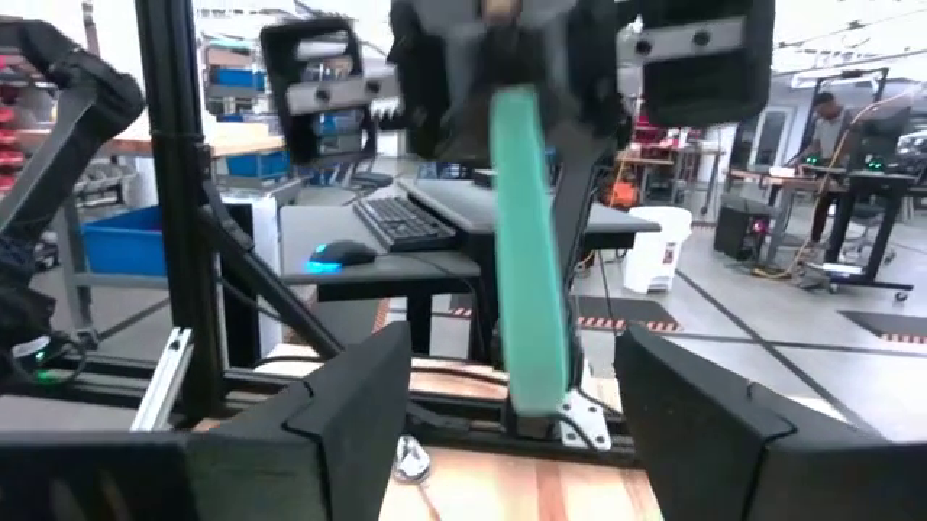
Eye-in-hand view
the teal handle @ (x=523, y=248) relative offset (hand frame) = Right: 0.4 cm / up: 1.3 cm / forward: 2.8 cm.
